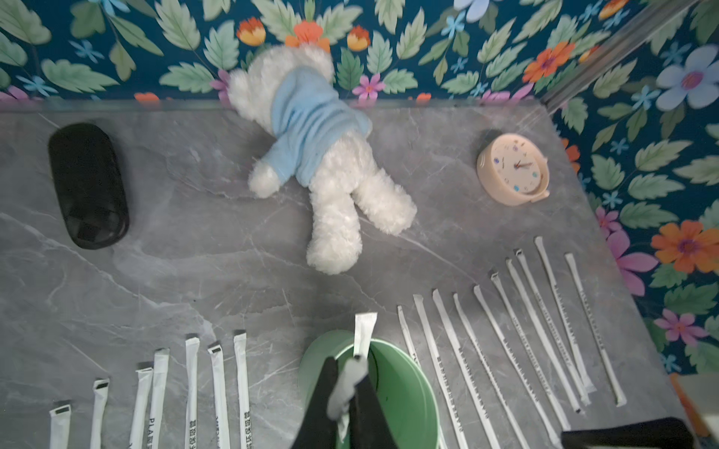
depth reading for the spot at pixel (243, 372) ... 30.7 cm
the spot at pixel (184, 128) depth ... 38.5 cm
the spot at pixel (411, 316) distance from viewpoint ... 37.3 cm
